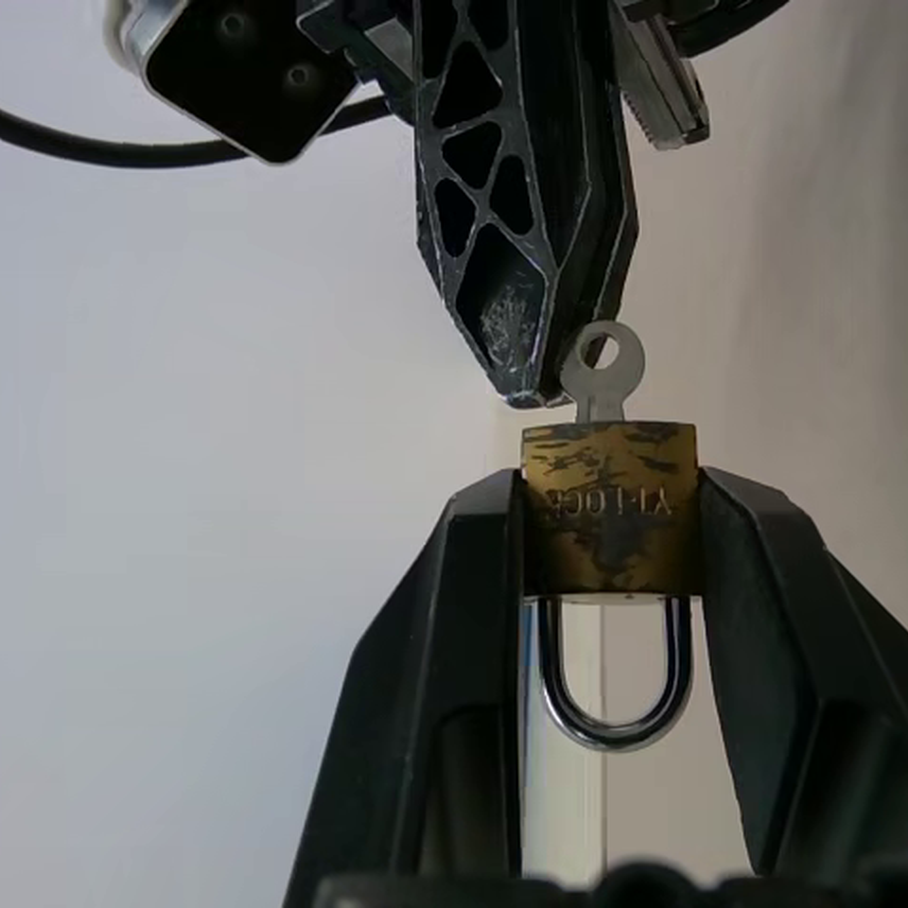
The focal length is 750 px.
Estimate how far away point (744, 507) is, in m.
0.08
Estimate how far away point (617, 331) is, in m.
0.10
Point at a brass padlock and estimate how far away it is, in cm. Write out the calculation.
Pixel: (611, 483)
Edge pixels: (522, 462), (694, 458)
Size in the image = sqrt((694 - 522)^2 + (462 - 458)^2) = 172 px
Real size: about 2.2 cm
Distance = focal length * real size / size in the image = 750 * 2.2 / 172 = 9.6 cm
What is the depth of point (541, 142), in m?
0.10
